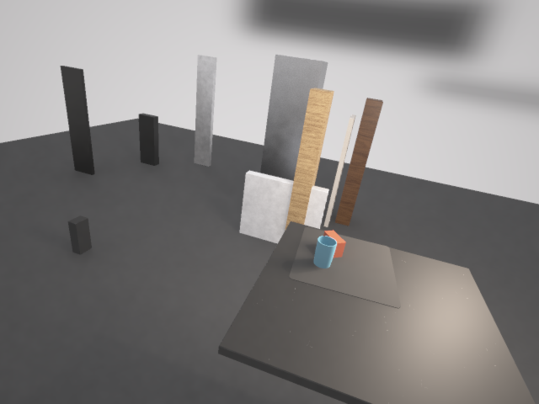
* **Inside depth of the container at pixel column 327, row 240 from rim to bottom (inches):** 4
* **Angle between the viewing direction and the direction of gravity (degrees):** 65
